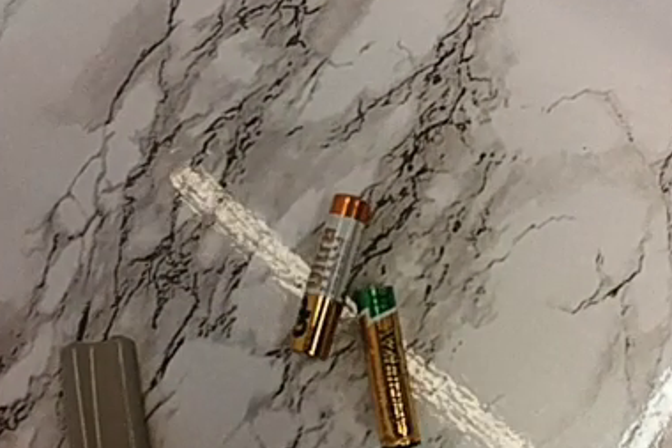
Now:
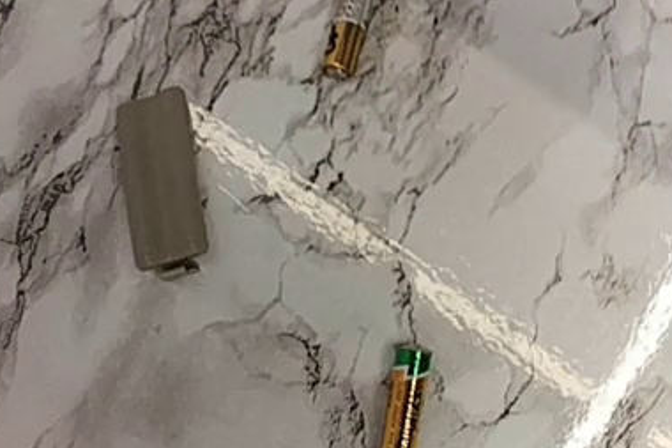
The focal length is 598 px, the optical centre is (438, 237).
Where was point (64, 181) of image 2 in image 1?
[7, 416]
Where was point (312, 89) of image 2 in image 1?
[278, 364]
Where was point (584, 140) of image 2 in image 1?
[584, 438]
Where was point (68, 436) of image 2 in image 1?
out of view
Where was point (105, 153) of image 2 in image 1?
[49, 396]
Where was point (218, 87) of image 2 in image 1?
[172, 345]
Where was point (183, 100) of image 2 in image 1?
[132, 355]
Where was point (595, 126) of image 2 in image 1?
[598, 421]
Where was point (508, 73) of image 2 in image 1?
[507, 359]
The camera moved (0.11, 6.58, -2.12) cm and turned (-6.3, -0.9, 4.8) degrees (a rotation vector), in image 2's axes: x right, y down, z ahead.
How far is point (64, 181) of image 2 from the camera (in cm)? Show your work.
Same point in image 1: (7, 416)
Lens distortion: too large to triangulate
Depth by eye ≈ 16.8 cm
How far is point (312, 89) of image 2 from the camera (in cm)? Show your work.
Same point in image 1: (278, 364)
Lens distortion: small
Corrected for the turn = (278, 364) rotated by (6.3, 0.9, -4.8) degrees = (299, 308)
Shift in y = 308 - 89 = 219 px
Pixels from centre = 308 - 237 = 71 px
Depth = (focal length * move down - pixels from centre * move ahead) / shift = (598 * 6.58 - 71 * (-2.12)) / 219 = (3934.84 - (-150.52)) / 219 = 4085.36 / 219 = 18.7 cm
